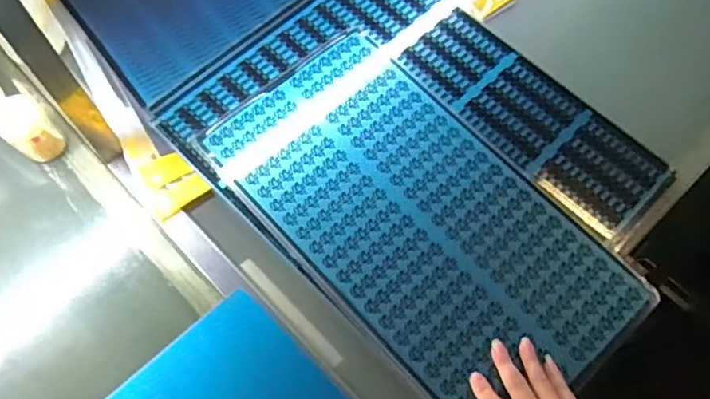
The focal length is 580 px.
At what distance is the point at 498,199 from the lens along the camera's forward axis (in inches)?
26.76

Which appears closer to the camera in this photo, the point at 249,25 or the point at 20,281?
the point at 20,281

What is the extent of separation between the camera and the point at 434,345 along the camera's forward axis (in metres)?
0.608

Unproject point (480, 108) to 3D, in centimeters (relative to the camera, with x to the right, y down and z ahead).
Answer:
(15.8, -11.3, 73.2)

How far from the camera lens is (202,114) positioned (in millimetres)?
719

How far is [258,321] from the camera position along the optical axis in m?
0.623

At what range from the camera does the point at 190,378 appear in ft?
1.976

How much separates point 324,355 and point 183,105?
0.351m

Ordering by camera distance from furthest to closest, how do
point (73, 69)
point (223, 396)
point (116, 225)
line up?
point (73, 69) > point (116, 225) > point (223, 396)

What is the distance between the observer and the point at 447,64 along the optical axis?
75.6 centimetres

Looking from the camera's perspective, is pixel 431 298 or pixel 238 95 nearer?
pixel 431 298

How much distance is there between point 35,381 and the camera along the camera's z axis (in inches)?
23.91

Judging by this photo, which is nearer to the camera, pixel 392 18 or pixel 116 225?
pixel 116 225

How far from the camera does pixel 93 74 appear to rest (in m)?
0.749

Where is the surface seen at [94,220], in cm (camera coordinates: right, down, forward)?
(-30.0, 2.5, 67.8)

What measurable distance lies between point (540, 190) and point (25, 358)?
1.959ft

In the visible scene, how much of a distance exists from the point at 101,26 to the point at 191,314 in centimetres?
40.5

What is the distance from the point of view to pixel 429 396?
0.585 metres

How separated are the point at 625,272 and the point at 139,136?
1.924ft

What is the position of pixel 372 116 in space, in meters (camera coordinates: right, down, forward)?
(0.023, -0.101, 0.721)

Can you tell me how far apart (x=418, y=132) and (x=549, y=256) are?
0.212 m

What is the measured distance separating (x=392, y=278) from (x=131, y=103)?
0.389 m

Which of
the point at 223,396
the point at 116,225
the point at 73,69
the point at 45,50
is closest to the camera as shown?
the point at 45,50
